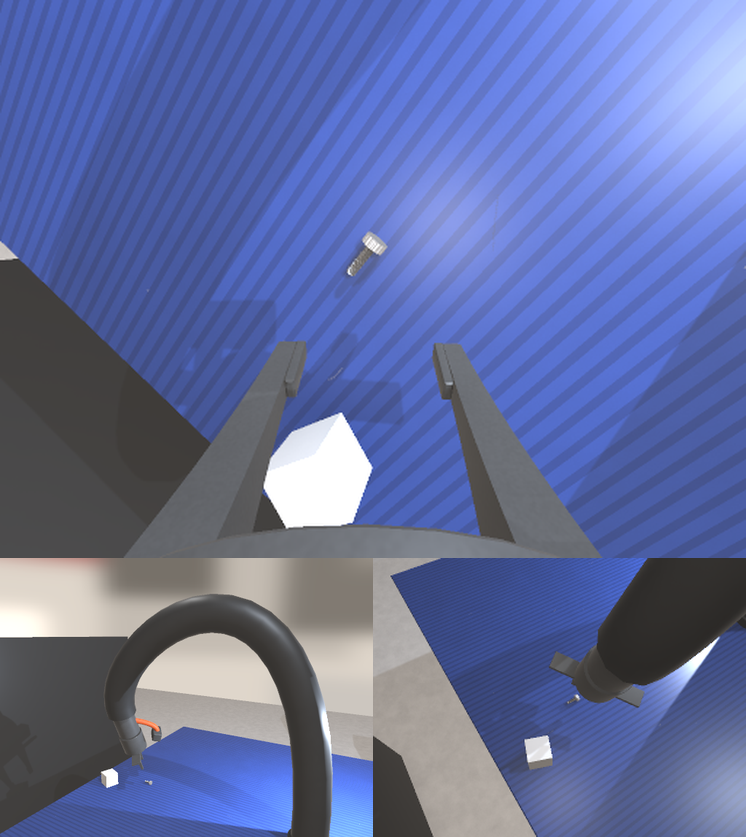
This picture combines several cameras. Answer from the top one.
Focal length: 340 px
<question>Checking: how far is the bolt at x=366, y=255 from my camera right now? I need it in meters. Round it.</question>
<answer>0.17 m</answer>
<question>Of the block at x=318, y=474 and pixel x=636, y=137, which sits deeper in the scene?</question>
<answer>the block at x=318, y=474</answer>
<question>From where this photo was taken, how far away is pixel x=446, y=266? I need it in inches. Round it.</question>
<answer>6 in</answer>
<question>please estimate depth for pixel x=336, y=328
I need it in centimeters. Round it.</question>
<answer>19 cm</answer>
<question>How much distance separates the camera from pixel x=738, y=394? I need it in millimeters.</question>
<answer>143 mm</answer>
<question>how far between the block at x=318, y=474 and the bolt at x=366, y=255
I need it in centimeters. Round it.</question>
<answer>11 cm</answer>
